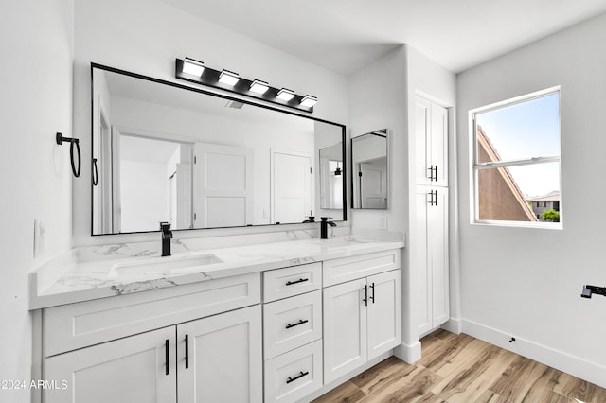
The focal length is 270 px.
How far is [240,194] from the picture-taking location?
79.3 inches

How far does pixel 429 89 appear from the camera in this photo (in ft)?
7.84

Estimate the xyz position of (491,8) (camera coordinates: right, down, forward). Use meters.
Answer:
(1.25, -1.28, 1.76)

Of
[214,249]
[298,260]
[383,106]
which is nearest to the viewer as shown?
[298,260]

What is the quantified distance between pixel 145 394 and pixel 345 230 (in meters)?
1.92

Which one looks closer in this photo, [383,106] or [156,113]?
[156,113]

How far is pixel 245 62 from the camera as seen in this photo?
2057 mm

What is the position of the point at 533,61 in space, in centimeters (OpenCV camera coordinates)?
(188, -114, 218)

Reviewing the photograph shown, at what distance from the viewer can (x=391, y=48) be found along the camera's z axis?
226 cm

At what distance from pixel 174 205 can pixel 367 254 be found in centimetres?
137

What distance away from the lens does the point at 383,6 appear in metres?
1.77

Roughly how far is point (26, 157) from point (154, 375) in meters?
0.96

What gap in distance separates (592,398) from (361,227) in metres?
1.86

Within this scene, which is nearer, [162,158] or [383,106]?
[162,158]

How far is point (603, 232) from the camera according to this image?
182cm

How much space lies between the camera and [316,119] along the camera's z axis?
2420 millimetres

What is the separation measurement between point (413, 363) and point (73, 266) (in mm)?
2385

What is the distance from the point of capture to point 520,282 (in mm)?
2252

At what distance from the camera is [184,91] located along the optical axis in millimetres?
1780

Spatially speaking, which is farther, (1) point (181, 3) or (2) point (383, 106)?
(2) point (383, 106)

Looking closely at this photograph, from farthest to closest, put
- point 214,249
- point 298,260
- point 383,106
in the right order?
1. point 383,106
2. point 214,249
3. point 298,260

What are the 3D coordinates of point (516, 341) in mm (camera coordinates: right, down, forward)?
(1806, 1190, 2264)

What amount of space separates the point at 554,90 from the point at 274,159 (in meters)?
2.28
